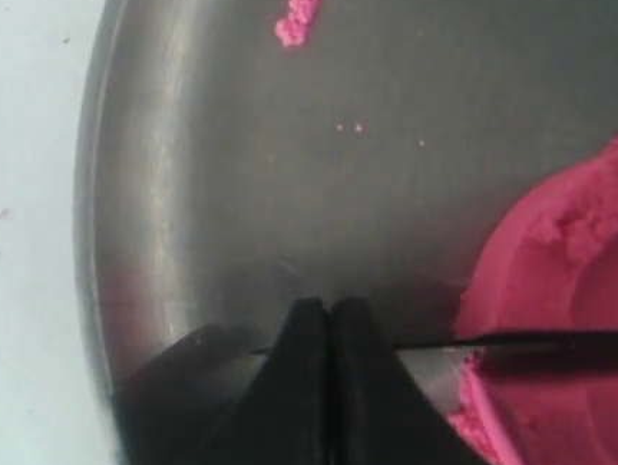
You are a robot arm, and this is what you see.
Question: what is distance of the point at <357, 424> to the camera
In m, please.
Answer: 0.082 meters

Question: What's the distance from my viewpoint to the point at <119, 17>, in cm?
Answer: 15.2 centimeters

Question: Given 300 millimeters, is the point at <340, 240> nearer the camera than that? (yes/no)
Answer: yes

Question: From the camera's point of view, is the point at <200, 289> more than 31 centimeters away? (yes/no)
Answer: no

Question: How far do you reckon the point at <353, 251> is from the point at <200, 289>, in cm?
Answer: 3.1 centimeters

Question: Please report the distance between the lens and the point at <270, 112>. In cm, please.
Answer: 14.8 centimeters

